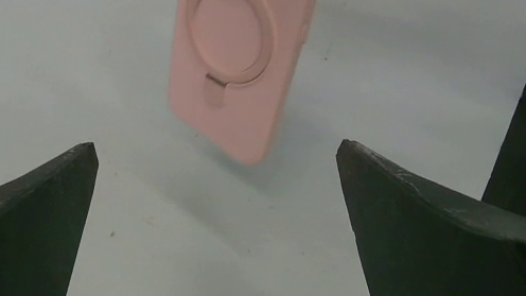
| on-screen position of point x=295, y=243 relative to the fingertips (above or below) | Below. |
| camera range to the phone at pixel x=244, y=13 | 8in. |
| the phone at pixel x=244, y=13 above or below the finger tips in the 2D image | Above. |
